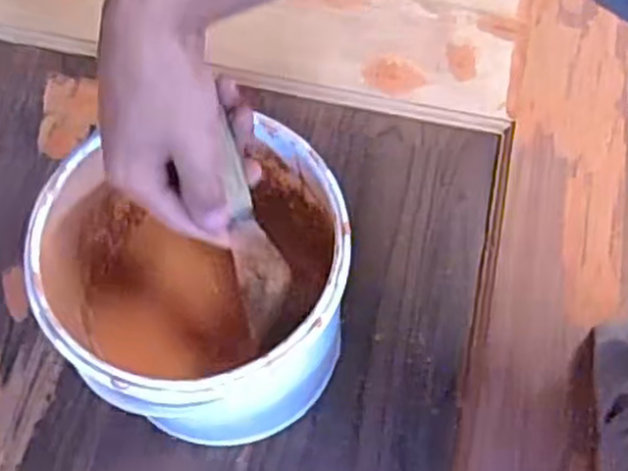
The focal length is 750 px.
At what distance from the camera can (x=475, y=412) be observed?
570mm

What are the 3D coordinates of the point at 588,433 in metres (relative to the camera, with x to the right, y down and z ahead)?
(0.206, 0.149, 0.553)

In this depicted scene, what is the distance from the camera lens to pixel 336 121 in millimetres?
682

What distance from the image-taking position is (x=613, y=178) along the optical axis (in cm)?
64.3

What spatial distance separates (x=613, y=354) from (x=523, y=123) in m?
0.233

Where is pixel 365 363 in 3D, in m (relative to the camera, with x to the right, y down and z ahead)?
(0.041, 0.101, 0.588)

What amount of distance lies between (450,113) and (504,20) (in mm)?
120

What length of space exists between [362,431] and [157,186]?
265 millimetres

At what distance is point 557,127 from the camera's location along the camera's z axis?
67.0 cm

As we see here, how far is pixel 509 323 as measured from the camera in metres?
0.605

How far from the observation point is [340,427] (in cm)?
56.7

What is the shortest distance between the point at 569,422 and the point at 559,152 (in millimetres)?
242

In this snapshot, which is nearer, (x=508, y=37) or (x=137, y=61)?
(x=137, y=61)

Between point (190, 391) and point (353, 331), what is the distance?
224mm

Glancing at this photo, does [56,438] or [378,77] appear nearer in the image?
[56,438]

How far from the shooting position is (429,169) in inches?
26.40

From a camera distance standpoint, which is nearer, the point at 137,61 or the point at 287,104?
the point at 137,61

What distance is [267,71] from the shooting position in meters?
0.687

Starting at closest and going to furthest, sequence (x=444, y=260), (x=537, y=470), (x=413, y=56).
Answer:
(x=537, y=470) < (x=444, y=260) < (x=413, y=56)

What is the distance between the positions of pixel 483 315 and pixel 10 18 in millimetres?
520

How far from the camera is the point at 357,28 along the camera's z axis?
709mm

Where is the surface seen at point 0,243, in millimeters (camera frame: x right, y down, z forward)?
(-258, 7, 632)

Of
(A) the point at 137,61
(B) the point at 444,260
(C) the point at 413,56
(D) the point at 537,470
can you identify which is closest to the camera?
(A) the point at 137,61
